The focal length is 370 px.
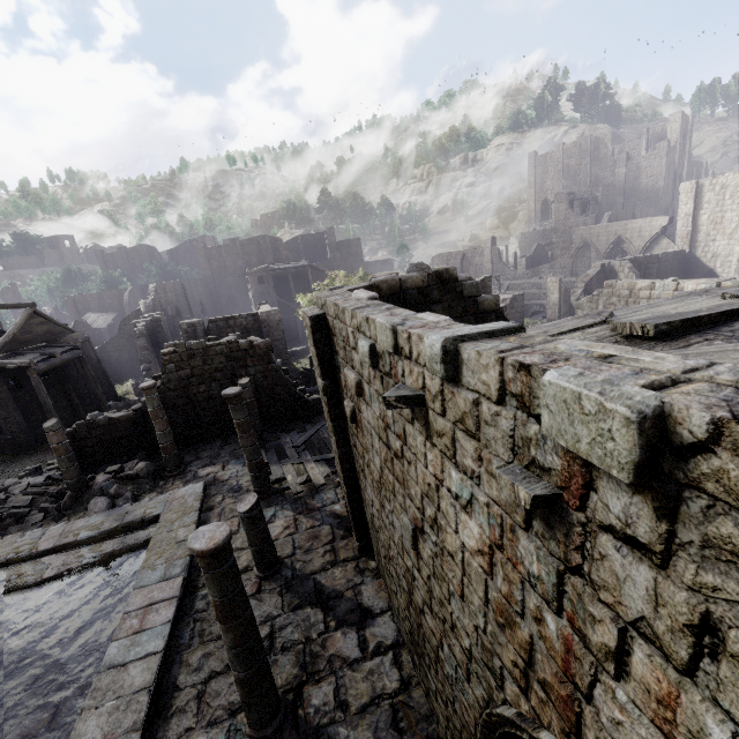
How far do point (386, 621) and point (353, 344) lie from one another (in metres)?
6.24

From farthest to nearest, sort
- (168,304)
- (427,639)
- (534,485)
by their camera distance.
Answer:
(168,304), (427,639), (534,485)

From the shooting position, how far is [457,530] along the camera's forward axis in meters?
3.62

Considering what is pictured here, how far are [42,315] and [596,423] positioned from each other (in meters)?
33.8

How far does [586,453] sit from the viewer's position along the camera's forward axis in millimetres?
1697

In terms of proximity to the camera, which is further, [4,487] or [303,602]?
[4,487]

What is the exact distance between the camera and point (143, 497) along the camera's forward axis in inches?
555

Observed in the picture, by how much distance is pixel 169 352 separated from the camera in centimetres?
1658

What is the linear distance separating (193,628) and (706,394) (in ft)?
34.6

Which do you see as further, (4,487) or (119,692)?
(4,487)

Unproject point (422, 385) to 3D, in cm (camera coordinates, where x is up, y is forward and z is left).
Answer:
(-16, 380, -54)

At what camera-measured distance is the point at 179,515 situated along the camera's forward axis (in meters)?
11.9

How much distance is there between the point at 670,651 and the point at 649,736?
0.58m

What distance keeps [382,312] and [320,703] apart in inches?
282

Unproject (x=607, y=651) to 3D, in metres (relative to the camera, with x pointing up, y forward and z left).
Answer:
(-1.47, 1.93, -1.24)

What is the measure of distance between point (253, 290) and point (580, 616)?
4338 cm

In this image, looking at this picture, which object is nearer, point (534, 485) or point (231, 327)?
point (534, 485)

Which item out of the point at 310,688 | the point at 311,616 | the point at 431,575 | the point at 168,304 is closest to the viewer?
the point at 431,575

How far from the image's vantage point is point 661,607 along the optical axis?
1.58 m

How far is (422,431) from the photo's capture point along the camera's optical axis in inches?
161

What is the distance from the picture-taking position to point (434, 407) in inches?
141

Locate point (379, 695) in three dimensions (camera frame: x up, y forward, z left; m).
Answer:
(-5.98, 6.77, -0.18)

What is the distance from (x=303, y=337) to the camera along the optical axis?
44469 mm
